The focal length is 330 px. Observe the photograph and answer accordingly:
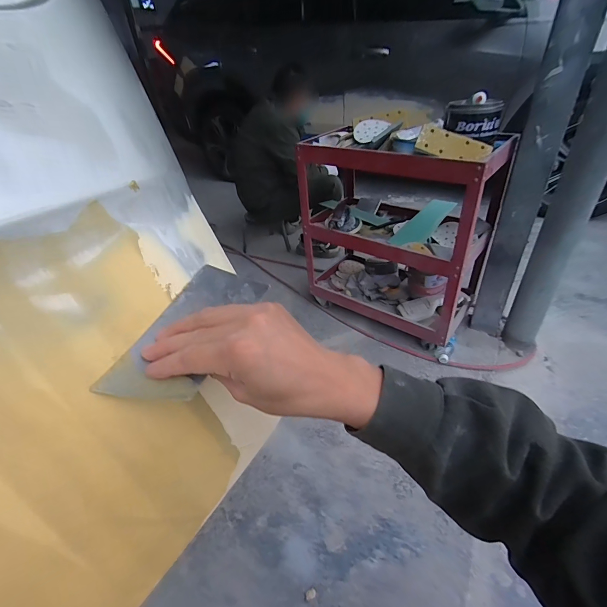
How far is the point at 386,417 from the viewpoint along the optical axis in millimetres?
246

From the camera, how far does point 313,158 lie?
3.879ft

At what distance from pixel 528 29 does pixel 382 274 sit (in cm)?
163.0

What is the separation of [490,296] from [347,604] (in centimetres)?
109.0

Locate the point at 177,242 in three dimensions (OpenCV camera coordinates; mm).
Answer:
(-121, -59, 317)

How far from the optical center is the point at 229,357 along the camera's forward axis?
0.720 ft

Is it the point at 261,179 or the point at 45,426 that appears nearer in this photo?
the point at 45,426

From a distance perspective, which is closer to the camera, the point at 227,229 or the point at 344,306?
the point at 344,306

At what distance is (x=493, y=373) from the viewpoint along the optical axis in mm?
1246

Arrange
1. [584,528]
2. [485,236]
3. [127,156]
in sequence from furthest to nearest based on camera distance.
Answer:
[485,236] > [127,156] > [584,528]

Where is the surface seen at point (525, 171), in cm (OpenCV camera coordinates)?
(67.6, -40.1, 100.4)

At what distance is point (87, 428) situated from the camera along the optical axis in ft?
0.790

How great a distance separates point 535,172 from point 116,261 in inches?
46.15

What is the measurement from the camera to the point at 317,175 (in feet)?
5.459

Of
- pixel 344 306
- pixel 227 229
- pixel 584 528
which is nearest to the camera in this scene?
pixel 584 528

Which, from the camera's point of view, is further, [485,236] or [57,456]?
[485,236]

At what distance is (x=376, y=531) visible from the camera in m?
0.858

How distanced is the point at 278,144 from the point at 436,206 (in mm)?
794

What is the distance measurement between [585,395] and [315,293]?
3.562 feet

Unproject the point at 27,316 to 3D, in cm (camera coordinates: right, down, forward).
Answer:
(-19.0, 0.9, 22.8)

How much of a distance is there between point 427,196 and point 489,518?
2589mm

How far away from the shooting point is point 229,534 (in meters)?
0.888

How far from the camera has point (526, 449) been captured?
9.62 inches
